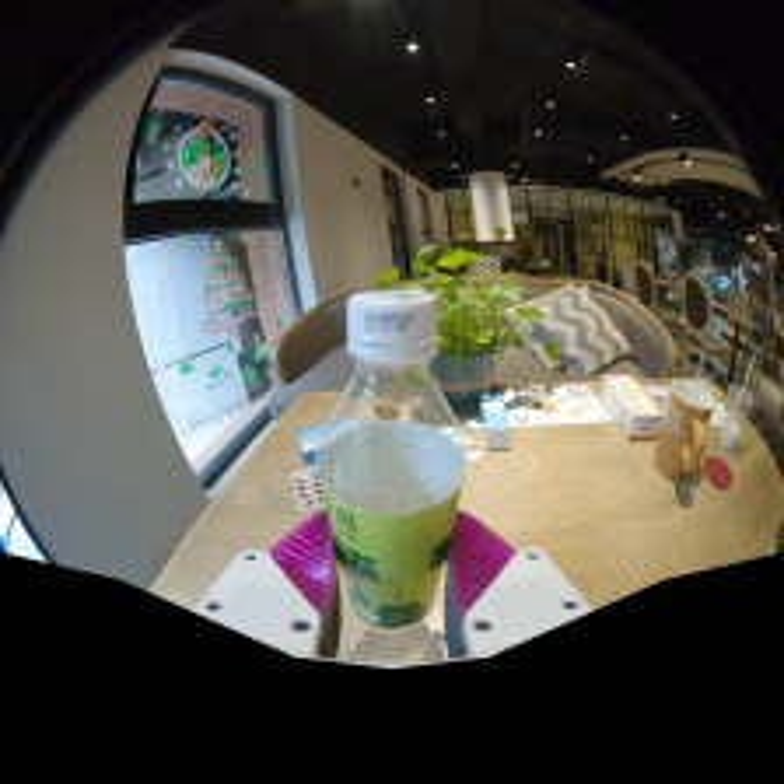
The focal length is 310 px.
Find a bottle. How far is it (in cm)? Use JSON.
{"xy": [390, 456], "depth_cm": 9.0}
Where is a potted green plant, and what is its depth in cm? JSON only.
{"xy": [474, 330], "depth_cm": 47.7}
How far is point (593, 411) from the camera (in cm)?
49.4
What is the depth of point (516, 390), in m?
0.615
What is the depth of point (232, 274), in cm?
120.9
